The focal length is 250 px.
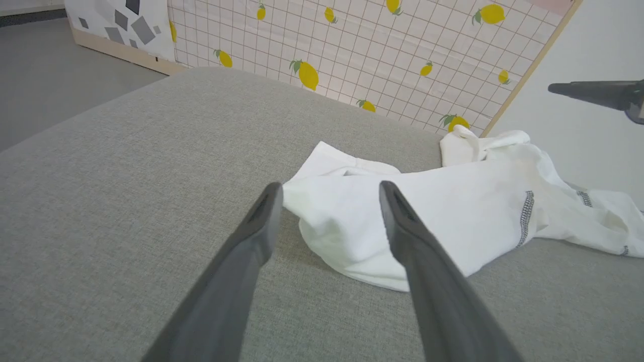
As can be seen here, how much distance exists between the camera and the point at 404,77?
847mm

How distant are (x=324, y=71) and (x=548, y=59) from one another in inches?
31.93

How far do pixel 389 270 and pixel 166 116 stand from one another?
0.29 meters

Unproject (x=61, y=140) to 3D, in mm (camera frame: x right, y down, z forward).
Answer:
(-257, -32, 231)

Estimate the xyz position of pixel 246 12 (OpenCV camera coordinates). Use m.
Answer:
(-0.260, -0.565, 0.846)

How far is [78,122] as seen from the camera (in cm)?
25.7

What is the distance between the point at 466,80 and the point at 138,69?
1371 mm

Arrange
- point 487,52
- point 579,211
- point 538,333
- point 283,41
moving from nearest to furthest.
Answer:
point 538,333, point 579,211, point 487,52, point 283,41

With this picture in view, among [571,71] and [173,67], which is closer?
[571,71]

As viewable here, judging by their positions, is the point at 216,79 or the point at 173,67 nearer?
the point at 216,79

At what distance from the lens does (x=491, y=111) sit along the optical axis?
0.84 metres

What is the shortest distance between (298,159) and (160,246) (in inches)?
5.84

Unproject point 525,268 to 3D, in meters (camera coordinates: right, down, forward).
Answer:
(0.193, 0.091, 0.224)

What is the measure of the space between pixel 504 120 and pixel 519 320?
107.3 centimetres

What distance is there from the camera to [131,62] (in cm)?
111.0

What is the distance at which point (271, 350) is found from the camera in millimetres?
142

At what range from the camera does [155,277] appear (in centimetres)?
15.6

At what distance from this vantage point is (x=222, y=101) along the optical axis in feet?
1.10

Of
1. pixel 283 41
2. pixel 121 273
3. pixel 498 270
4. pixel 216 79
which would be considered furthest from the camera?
pixel 283 41

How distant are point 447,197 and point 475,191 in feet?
0.13

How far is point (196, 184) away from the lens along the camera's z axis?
0.712ft

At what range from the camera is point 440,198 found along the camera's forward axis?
242 mm

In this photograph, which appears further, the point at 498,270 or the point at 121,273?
the point at 498,270
